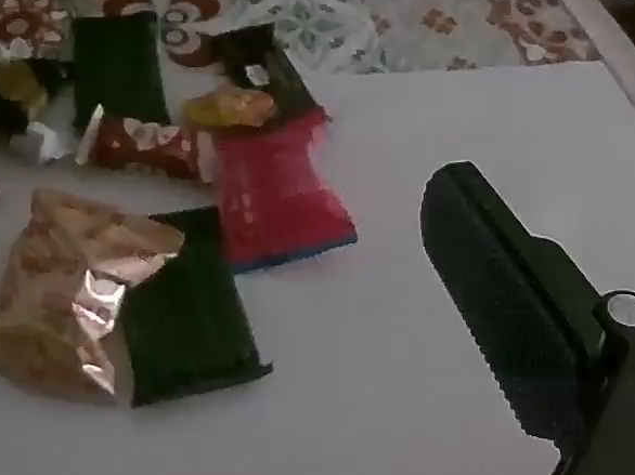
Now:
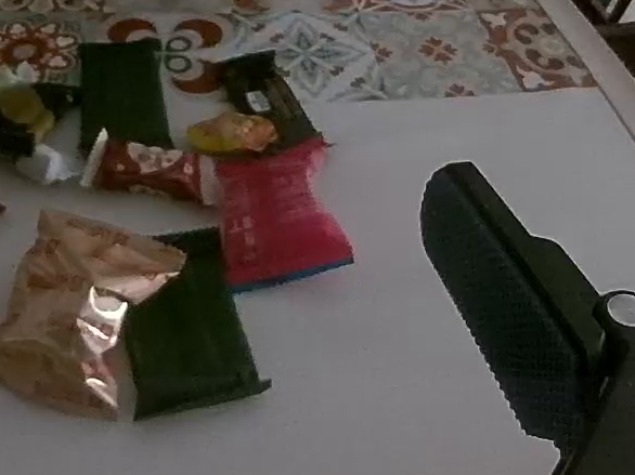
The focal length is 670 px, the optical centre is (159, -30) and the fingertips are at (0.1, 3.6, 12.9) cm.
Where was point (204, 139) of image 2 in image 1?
[201, 114]
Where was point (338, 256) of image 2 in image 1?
[340, 234]
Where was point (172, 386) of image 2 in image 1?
[171, 370]
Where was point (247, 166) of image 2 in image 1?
[246, 141]
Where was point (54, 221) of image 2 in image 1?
[48, 201]
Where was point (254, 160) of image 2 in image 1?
[252, 135]
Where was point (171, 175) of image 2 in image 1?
[168, 152]
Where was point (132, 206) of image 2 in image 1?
[128, 184]
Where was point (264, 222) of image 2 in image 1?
[263, 199]
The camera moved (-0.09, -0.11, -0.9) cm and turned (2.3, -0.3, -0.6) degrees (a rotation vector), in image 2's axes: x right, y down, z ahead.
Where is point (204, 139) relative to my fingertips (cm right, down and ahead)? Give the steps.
Same point in image 1: (201, 114)
Lens distortion: small
With the camera's turn undone = (201, 114) rotated by (-2.3, 0.3, 0.6) degrees = (203, 143)
Parallax in y = 143 - 139 = 4 px, too small to triangulate
Depth by eye ≈ 33.2 cm
Right of the camera ≈ 2.3 cm
Down from the camera ≈ 8.6 cm
Offset = (right, down, depth) - fingertips = (2.3, 8.6, 33.2) - (0.1, 3.6, 12.9) = (2.2, 5.0, 20.3) cm
Is that point where the fingertips would close? no
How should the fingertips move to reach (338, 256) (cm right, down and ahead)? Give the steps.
Same point in image 1: (340, 234)
Lens distortion: too large to triangulate
Depth by eye ≈ 25.6 cm
Right of the camera ≈ 7.5 cm
Down from the camera ≈ 12.0 cm
Offset = (right, down, depth) - fingertips = (7.5, 12.0, 25.6) - (0.1, 3.6, 12.9) = (7.4, 8.4, 12.7) cm
Is that point where the fingertips would close? no
